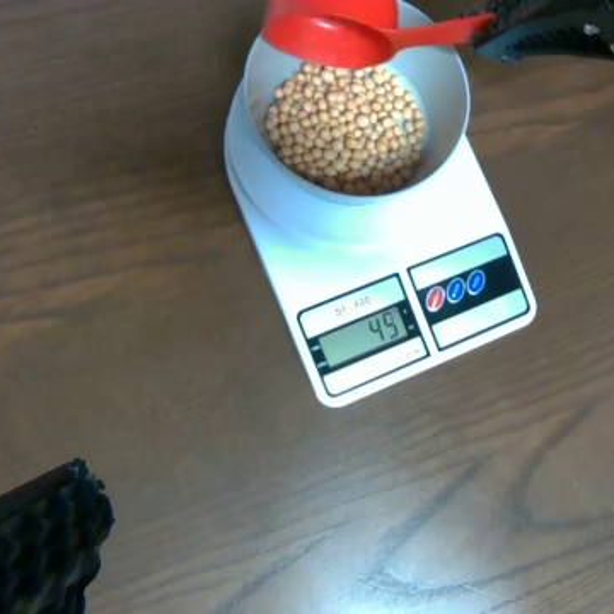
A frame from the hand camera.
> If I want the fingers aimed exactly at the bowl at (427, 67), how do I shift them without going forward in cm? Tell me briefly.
Shift 3.3 cm right and 5.6 cm up.
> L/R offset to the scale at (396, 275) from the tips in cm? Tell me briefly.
Best guess: 1.6 cm right.
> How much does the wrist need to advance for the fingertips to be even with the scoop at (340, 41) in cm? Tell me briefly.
Approximately 22.3 cm.
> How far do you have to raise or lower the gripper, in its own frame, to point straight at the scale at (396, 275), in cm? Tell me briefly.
You'd move 6.1 cm down.
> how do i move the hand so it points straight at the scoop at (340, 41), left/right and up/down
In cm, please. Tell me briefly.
Just 1.4 cm left and 7.0 cm up.
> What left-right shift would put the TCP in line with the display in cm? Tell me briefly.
Should be 0.5 cm right.
